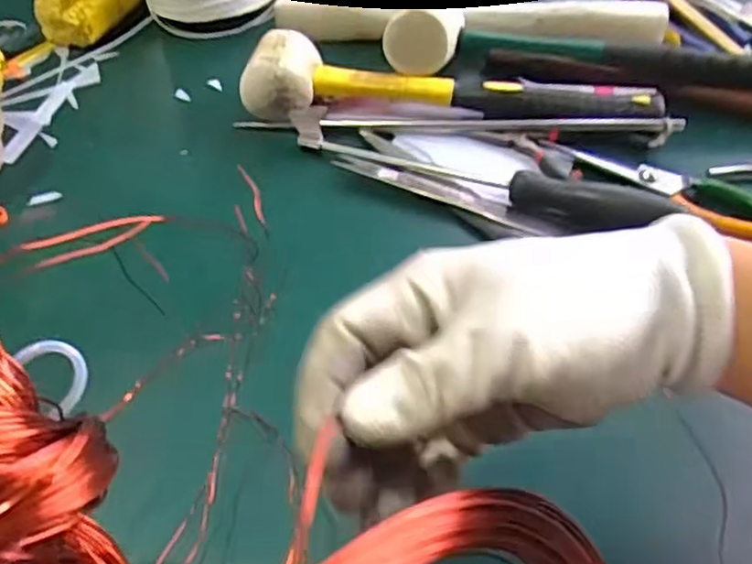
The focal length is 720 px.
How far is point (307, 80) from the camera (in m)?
0.477
